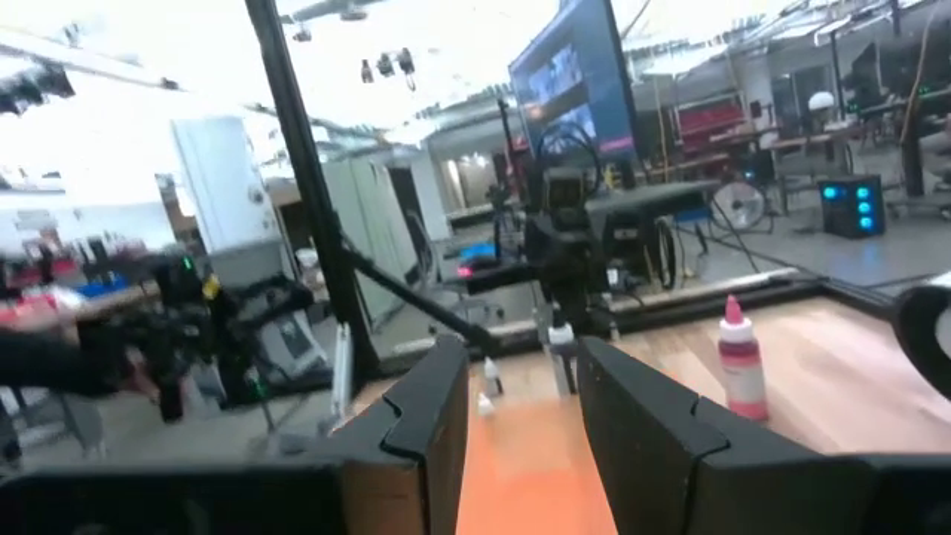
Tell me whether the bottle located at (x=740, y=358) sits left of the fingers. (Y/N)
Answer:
N
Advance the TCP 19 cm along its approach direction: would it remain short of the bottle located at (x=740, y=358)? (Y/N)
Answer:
Y
